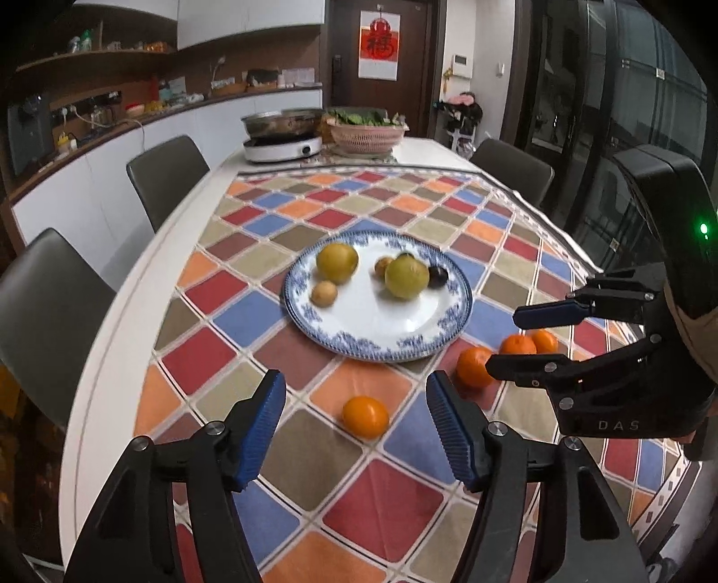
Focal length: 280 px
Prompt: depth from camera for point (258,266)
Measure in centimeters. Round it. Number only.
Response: 35

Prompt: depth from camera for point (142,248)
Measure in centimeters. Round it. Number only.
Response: 94

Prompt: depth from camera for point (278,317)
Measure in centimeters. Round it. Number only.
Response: 29

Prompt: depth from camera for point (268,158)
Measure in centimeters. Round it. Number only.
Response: 67

